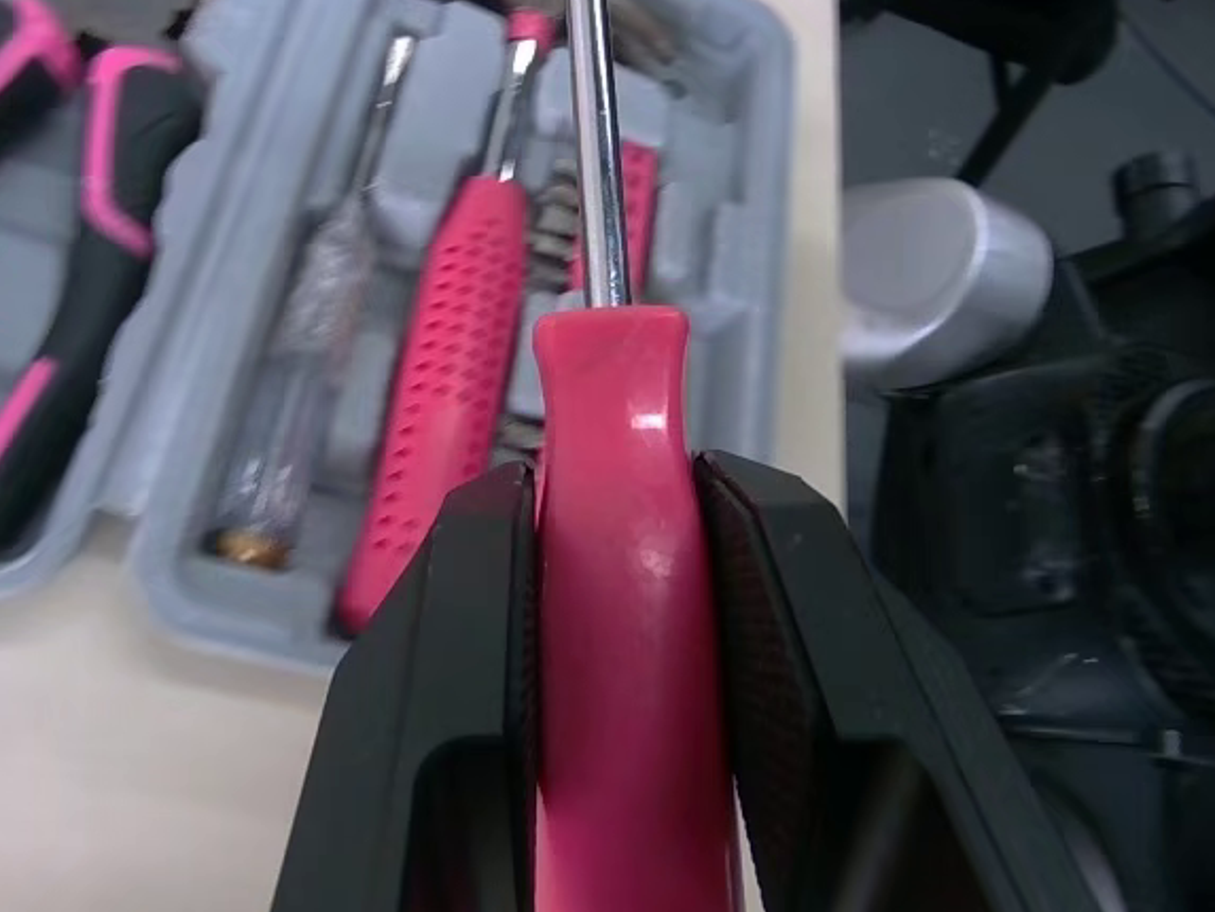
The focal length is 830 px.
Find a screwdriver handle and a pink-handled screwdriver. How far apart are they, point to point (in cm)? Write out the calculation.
Screwdriver handle: pixel (143, 121), depth ≈ 17.2 cm
Pink-handled screwdriver: pixel (467, 302), depth ≈ 17.9 cm
Difference in the image plane ≈ 7.7 cm
Depth difference = 17.9 - 17.2 = 0.7 cm
Total distance = √(difference in the image plane² + depth difference²) = √(7.7² + 0.7²) = 7.7 cm
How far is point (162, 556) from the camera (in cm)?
14.6
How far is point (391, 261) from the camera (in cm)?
18.6
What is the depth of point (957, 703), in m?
0.060
